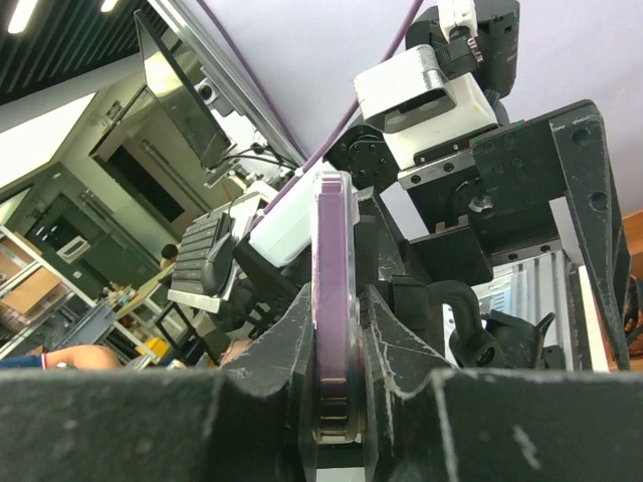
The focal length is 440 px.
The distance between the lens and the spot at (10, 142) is 4.16 m.
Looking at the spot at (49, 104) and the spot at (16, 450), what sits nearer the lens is the spot at (16, 450).
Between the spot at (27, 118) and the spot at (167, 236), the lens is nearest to the spot at (27, 118).
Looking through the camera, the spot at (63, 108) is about 4.51 m away.
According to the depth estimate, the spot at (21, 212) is 4.91 m from the camera.
